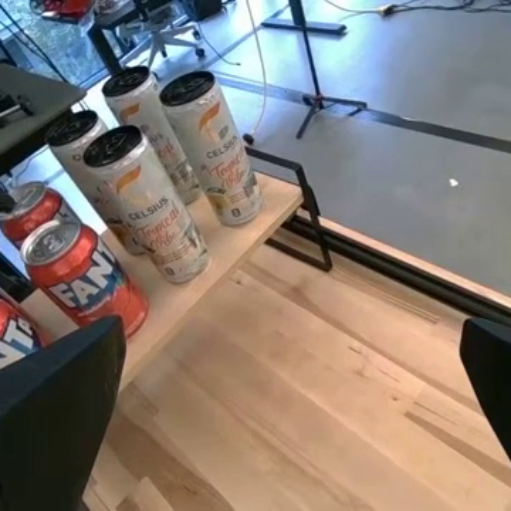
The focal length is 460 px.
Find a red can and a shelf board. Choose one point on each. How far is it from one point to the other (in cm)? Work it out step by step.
Red can: at (74, 268), depth ~ 36.9 cm
Shelf board: at (175, 298), depth ~ 46.5 cm
Gap in the image plane ~ 7.1 cm
Depth gap = 46.5 - 36.9 = 9.6 cm
Straight-line distance = sqrt(gap in the image plane**2 + depth gap**2) = sqrt(7.1**2 + 9.6**2) = 11.9 cm
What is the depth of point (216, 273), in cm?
47.2
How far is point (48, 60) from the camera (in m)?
2.82
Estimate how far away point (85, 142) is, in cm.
41.4
